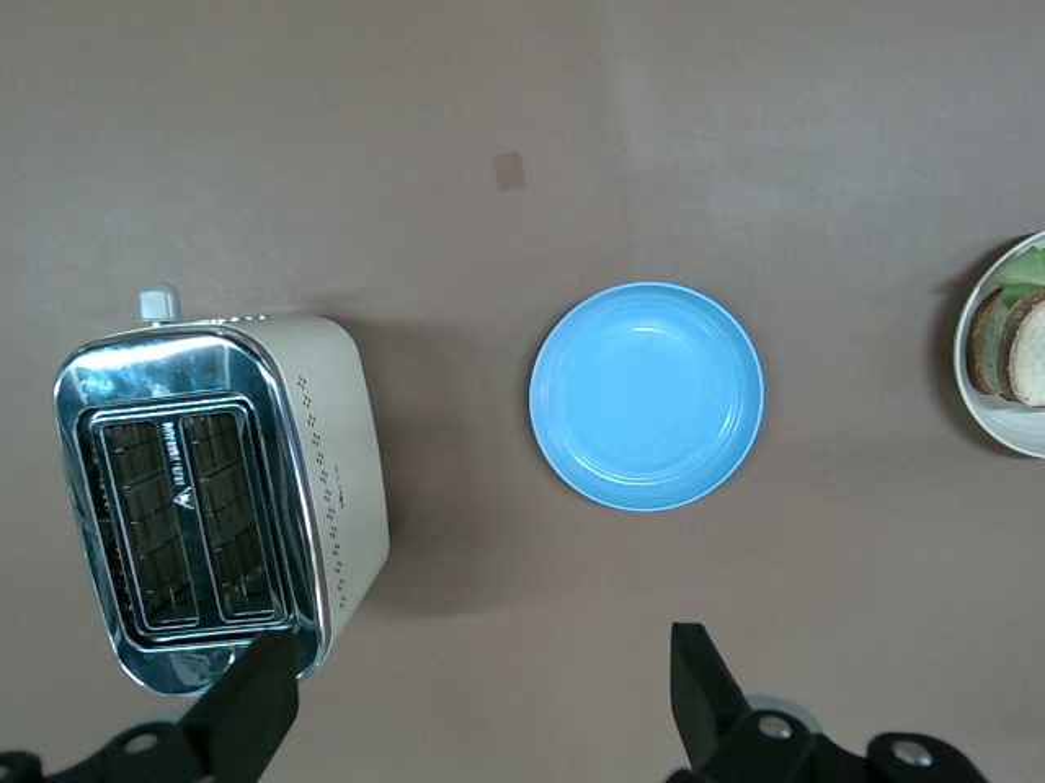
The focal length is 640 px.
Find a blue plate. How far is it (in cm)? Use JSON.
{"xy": [647, 395], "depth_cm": 55.4}
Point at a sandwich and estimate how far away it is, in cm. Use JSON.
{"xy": [1013, 346], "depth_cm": 50.1}
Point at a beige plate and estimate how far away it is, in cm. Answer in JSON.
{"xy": [967, 367], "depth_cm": 54.2}
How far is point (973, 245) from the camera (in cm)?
53.3
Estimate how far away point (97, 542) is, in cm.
40.0
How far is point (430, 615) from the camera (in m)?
0.604
